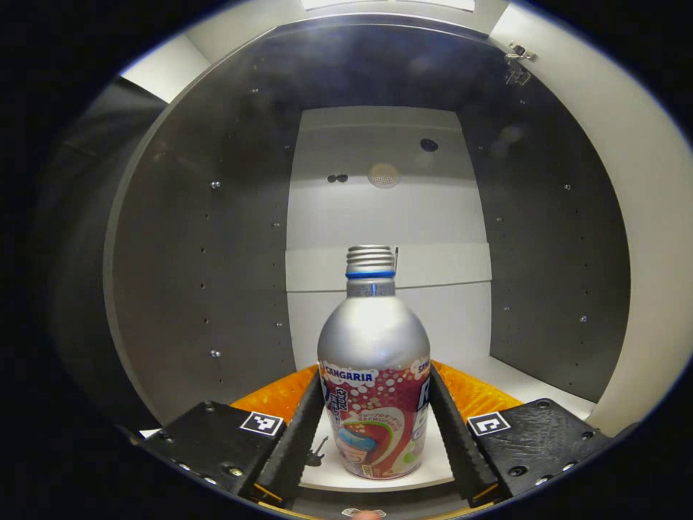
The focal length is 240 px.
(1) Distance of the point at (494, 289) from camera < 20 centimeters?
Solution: No
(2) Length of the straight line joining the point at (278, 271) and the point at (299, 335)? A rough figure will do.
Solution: Looks like 12 centimeters.
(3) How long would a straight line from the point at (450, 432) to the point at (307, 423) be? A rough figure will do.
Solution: I get 7 centimeters.
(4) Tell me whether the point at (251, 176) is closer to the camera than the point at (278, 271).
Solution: Yes
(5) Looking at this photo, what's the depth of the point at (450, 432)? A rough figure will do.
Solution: It's about 6 centimeters away.
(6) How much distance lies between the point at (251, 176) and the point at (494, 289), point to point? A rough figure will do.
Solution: Just about 40 centimeters.
